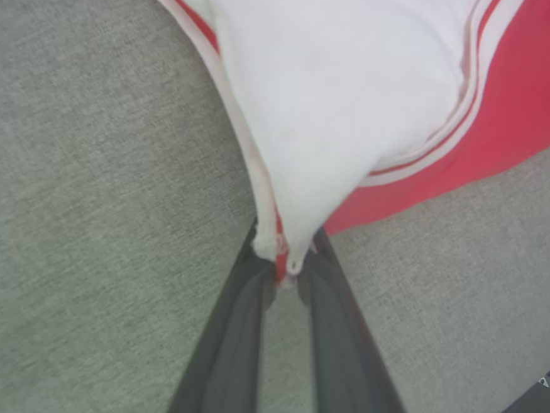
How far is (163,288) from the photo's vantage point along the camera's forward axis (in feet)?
0.402

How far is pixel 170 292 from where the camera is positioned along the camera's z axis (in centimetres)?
12.3

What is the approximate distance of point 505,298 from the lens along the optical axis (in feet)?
0.498

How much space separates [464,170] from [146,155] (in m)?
0.137

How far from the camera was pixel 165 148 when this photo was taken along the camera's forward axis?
0.393 feet

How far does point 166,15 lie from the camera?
0.118 metres

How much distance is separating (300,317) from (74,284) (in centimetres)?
8.8

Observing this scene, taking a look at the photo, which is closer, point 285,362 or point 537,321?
point 285,362

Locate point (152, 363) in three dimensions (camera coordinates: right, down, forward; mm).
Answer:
(-47, 61, 124)

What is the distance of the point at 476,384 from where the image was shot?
0.158 metres

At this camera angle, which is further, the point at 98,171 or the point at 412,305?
the point at 412,305

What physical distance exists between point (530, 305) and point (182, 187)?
19.0 cm

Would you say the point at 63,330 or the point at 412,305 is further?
the point at 412,305

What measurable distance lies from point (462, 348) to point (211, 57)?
0.181 meters

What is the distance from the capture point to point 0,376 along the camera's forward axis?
117 mm

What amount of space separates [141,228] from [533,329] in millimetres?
208

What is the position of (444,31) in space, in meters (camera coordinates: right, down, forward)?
(0.072, -0.074, 0.120)

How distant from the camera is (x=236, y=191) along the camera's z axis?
0.407ft

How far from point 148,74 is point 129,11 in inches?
1.02

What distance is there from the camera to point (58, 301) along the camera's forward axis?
118 millimetres

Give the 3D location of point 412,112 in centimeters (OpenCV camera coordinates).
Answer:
(5.3, -3.7, 11.4)
